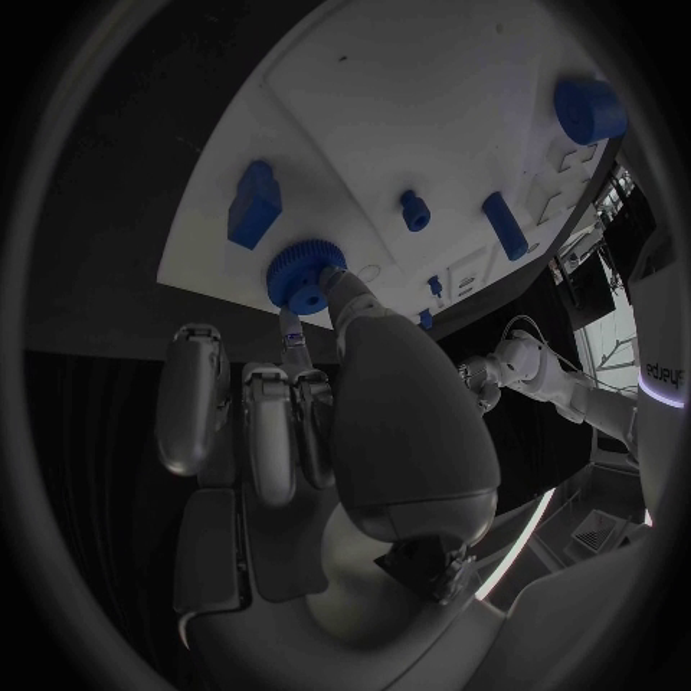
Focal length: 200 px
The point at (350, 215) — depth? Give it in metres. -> 0.107 m
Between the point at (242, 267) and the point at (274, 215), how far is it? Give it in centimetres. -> 6.4 cm
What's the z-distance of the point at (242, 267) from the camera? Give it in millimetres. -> 114 mm
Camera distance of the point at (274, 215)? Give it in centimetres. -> 6.3 cm
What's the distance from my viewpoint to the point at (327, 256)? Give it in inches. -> 4.6 in
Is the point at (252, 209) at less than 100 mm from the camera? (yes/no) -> yes
